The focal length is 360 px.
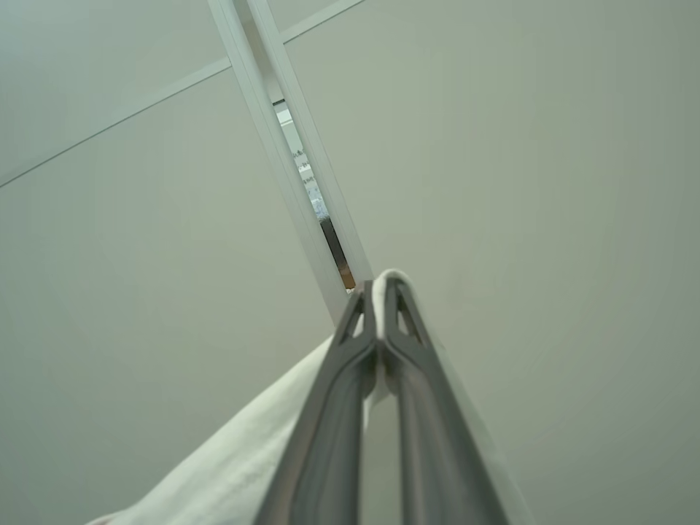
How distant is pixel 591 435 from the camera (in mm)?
516

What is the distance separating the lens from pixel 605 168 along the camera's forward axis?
0.51 metres

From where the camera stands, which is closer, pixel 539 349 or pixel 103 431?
pixel 539 349

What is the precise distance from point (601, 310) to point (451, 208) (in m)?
0.27

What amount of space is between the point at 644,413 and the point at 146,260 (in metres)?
0.81

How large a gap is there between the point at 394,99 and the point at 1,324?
0.73m

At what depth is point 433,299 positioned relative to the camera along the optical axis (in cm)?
55.2

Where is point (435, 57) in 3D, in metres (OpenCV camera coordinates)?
(0.124, -0.295, 0.507)

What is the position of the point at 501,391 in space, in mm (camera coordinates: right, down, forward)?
(234, 199, 542)

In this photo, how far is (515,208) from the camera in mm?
527

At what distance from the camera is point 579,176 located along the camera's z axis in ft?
1.68

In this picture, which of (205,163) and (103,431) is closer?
(205,163)

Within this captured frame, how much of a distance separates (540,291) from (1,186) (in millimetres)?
841

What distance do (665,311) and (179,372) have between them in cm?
76.1

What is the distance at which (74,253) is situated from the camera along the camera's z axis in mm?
606

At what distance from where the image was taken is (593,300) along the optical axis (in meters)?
0.52

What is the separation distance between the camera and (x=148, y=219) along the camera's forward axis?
0.59 meters

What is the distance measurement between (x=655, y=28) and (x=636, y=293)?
383 millimetres

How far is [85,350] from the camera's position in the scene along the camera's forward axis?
62.8 cm

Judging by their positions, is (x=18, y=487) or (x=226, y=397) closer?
(x=226, y=397)

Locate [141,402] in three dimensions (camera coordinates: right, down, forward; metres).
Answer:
(-0.353, 0.237, 0.618)
